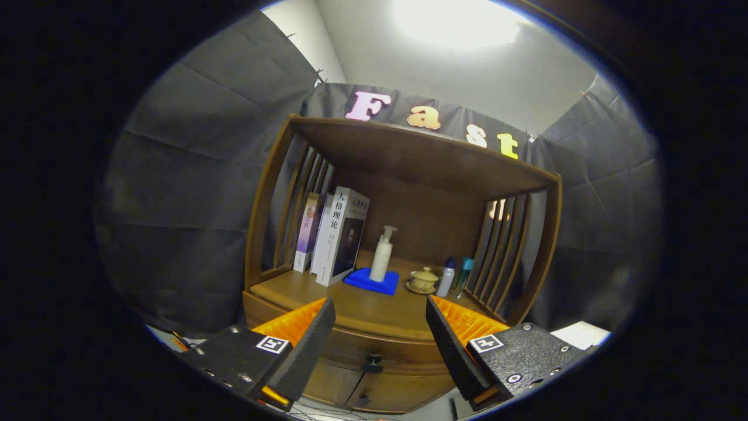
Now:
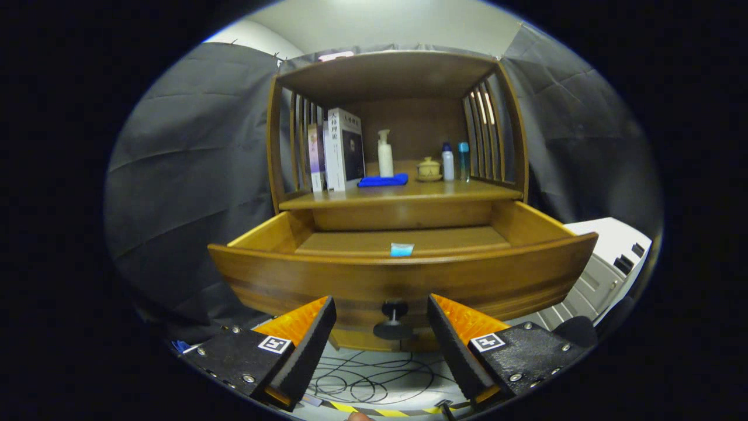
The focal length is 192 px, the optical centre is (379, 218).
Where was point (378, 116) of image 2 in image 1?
[391, 200]
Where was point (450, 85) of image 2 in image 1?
[482, 186]
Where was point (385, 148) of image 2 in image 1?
[385, 248]
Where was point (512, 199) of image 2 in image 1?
hidden
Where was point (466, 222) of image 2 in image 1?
hidden
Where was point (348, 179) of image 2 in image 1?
[334, 274]
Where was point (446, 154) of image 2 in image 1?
[448, 271]
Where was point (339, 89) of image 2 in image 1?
[359, 155]
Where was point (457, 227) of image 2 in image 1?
hidden
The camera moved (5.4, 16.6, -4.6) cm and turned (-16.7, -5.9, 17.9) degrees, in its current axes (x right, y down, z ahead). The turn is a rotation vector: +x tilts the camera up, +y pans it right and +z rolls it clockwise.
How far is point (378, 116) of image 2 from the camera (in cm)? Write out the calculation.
Same point in image 1: (391, 200)
Lens distortion: too large to triangulate
Depth ≈ 60.5 cm
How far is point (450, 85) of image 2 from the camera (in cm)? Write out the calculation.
Same point in image 1: (482, 186)
Lens distortion: too large to triangulate
Depth ≈ 42.3 cm
